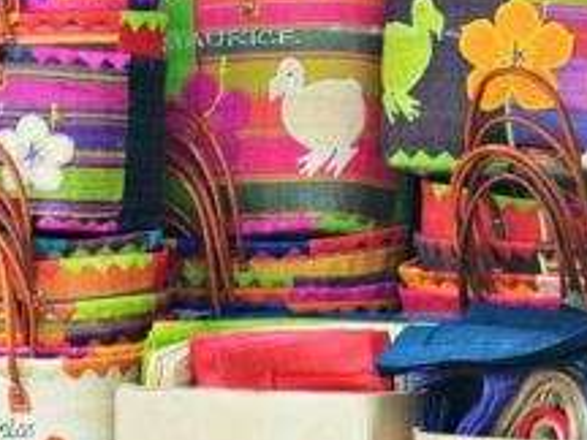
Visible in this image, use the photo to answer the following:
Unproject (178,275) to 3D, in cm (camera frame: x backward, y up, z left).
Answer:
(-624, -10, 21)

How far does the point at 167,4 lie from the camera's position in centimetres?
643

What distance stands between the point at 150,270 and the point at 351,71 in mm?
558

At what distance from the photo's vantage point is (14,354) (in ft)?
19.3

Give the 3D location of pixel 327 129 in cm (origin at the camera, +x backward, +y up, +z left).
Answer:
(-627, 16, -6)

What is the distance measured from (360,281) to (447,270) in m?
0.27

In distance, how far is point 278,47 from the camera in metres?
6.28

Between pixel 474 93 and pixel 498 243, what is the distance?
0.26 metres

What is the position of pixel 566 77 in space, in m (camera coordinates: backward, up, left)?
(-5.85, 0.24, -0.46)

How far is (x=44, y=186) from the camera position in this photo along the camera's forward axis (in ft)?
19.5

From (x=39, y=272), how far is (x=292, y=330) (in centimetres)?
46

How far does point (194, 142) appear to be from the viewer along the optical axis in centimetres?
629

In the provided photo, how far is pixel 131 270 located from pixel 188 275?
0.34 m

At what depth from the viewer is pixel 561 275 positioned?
228 inches

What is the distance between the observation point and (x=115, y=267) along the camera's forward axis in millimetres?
5968

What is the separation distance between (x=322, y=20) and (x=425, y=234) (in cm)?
44

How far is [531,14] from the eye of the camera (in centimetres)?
588

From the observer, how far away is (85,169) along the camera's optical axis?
5942mm
